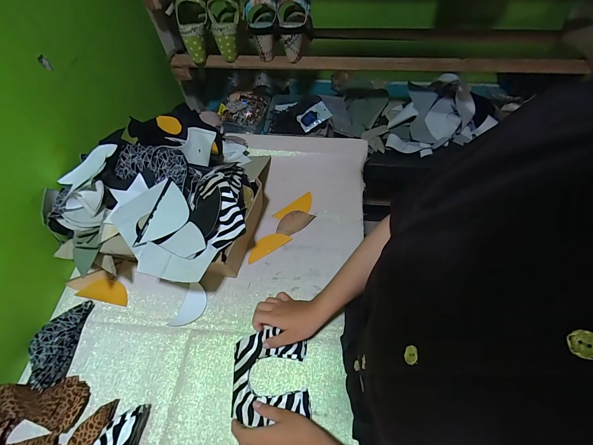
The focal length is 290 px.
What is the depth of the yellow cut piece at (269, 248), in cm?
64.6
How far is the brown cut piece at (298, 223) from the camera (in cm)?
66.6
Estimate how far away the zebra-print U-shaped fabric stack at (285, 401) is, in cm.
49.7
